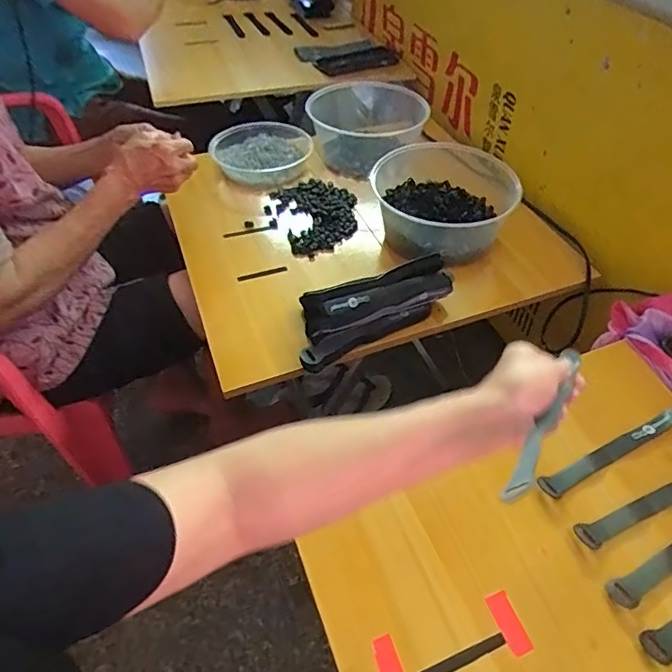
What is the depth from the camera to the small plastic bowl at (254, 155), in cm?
99.4
